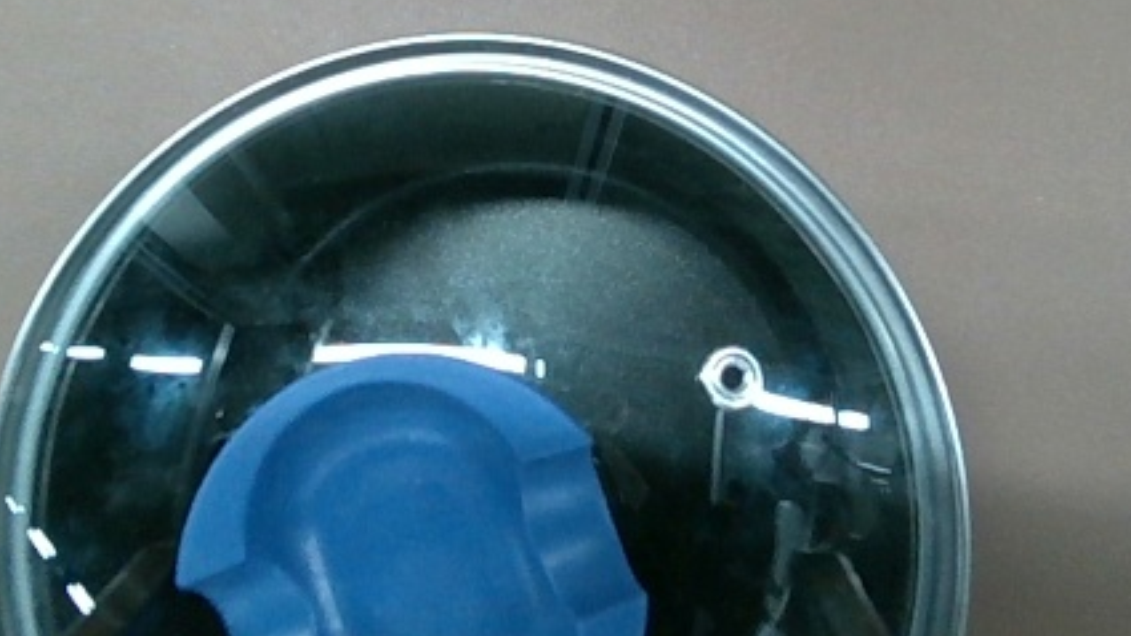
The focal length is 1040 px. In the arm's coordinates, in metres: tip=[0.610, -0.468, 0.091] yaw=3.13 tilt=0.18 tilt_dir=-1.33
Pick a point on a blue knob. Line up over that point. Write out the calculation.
Blue knob: pixel (403, 549)
Spot straight below the gripper: (497, 571)
Error right in the image ≈ -0.008 m
Error up in the image ≈ 0.013 m
Image right, in the arm's axes = (cos(yaw), sin(yaw)) = (cos(3.13), sin(3.13)) = (-1.000, 0.012)
Image up, in the arm's axes = (-sin(yaw), cos(yaw)) = (-0.012, -1.000)
Move = error right · image right + error up · image up = -0.008 · (-1.000, 0.012) + 0.013 · (-0.012, -1.000) = (0.008, -0.013) m
New position = tip + move = (0.610, -0.468) + (0.008, -0.013) = (0.618, -0.481) m
Length of the move = √(0.008² + (-0.013)²) = 0.015 m
Lined up before the move (within 0.02 m)? 0.015 < 0.02, so yes
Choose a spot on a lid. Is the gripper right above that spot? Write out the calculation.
Lid: pixel (538, 211)
Spot straight below the gripper: (497, 571)
Error right in the image ≈ 0.004 m
Error up in the image ≈ 0.061 m
Image right, in the arm's axes = (cos(yaw), sin(yaw)) = (cos(3.13), sin(3.13)) = (-1.000, 0.012)
Image up, in the arm's axes = (-sin(yaw), cos(yaw)) = (-0.012, -1.000)
Move = error right · image right + error up · image up = 0.004 · (-1.000, 0.012) + 0.061 · (-0.012, -1.000) = (-0.005, -0.061) m
New position = tip + move = (0.610, -0.468) + (-0.005, -0.061) = (0.605, -0.529) m
Length of the move = √((-0.005)² + (-0.061)²) = 0.061 m
Lined up (within 0.02 m)? 0.061 ≥ 0.02, so no
